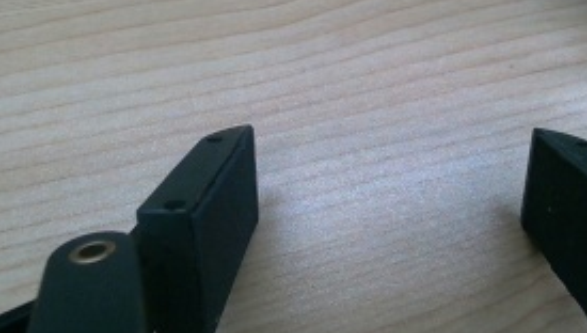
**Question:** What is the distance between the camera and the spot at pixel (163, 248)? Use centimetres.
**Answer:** 6.9 cm

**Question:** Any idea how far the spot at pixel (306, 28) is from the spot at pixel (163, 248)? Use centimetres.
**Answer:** 8.8 cm

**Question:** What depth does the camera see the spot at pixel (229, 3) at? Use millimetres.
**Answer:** 143 mm

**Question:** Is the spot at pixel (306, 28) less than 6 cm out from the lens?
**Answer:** no

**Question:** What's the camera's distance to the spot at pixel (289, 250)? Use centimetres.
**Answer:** 11.0 cm

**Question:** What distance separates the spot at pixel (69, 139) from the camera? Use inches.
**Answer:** 5.0 in

